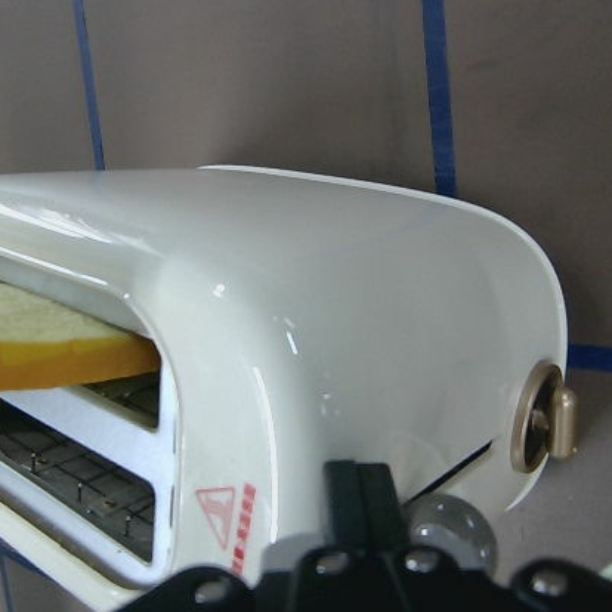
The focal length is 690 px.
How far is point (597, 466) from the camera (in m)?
0.277
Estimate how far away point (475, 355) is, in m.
0.203
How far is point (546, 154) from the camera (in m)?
0.268
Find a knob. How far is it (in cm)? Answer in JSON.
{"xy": [451, 527], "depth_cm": 15.4}
